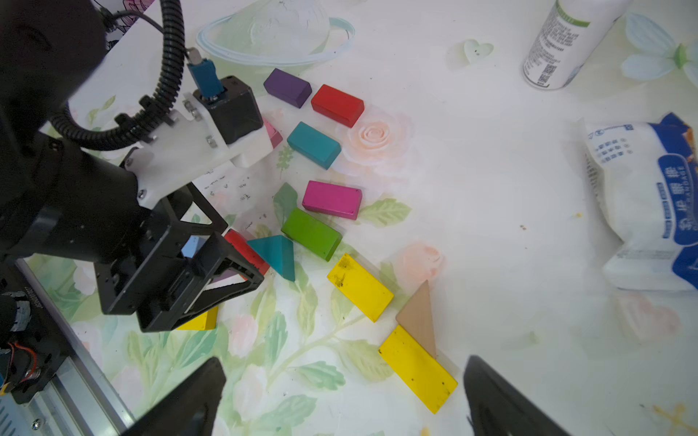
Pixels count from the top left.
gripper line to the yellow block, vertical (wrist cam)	10 cm down
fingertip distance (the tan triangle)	12 cm
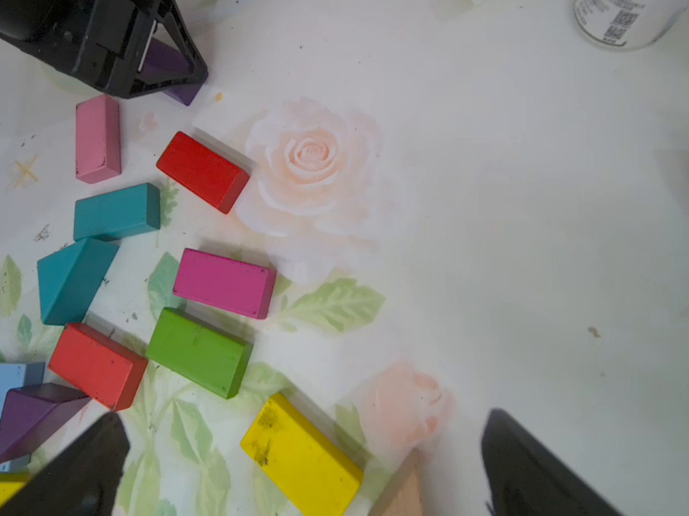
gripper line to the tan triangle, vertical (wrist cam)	9 cm down
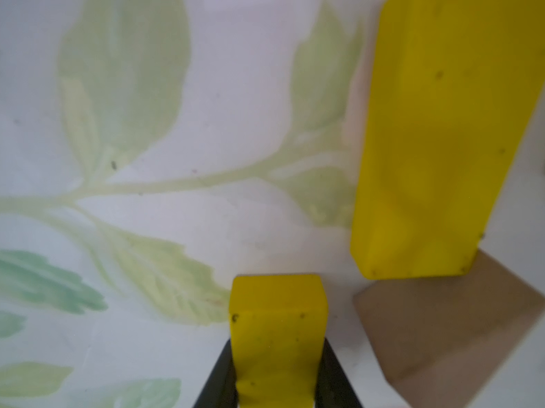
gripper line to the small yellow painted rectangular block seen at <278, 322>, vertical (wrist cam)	3 cm up
